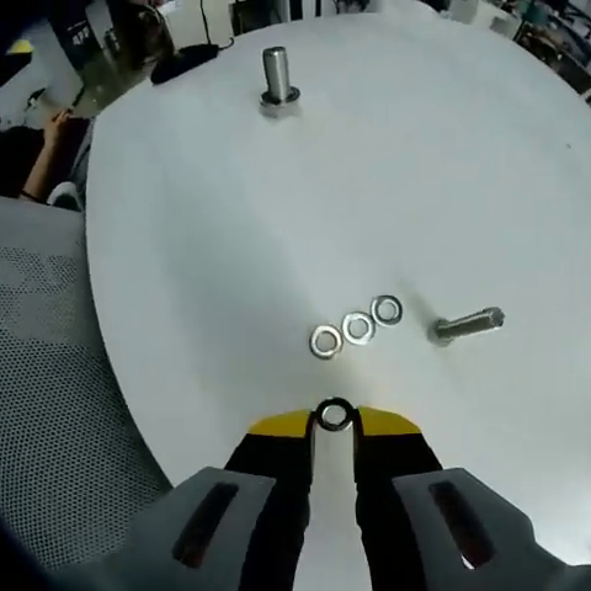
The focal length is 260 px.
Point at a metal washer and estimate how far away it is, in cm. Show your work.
Location: (325, 353)
Opposite edges: (309, 342), (342, 342)
Apparent size = 342 - 309 = 33 px
Actual size: about 1.9 cm
Depth = focal length * actual size / apparent size = 260 * 1.9 / 33 = 15.0 cm
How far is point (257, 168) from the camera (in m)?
0.176
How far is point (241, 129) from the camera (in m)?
0.189
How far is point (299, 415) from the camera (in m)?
0.097
